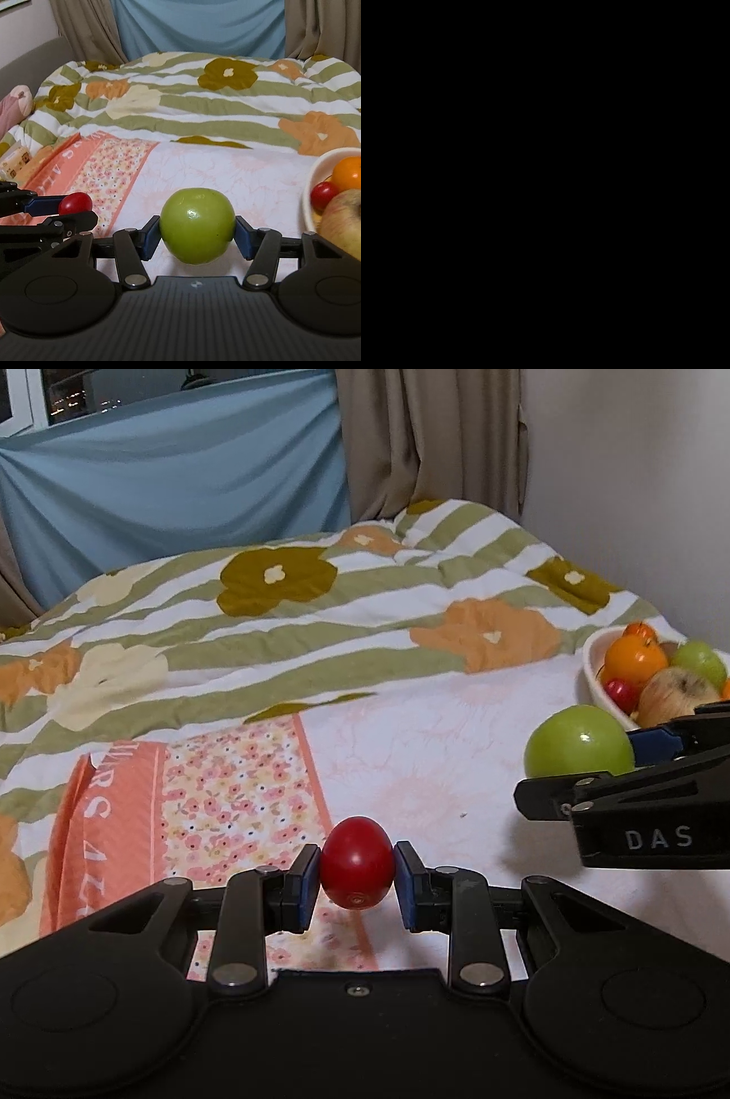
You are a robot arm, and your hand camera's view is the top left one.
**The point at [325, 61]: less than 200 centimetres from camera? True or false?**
true

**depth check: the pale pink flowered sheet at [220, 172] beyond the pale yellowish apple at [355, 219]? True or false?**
true

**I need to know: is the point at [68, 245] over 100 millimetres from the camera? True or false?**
false

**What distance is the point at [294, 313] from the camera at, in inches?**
1.5

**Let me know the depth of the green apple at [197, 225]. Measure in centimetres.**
11.5

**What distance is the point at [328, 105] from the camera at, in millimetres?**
570

